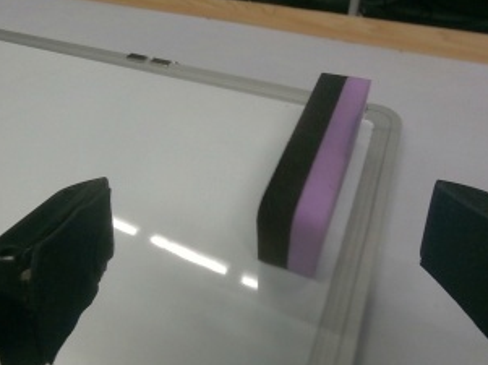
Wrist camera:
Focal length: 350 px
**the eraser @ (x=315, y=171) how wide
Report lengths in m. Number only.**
0.029

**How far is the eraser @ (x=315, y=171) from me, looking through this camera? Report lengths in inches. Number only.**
6.0

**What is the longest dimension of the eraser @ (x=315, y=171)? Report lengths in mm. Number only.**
109

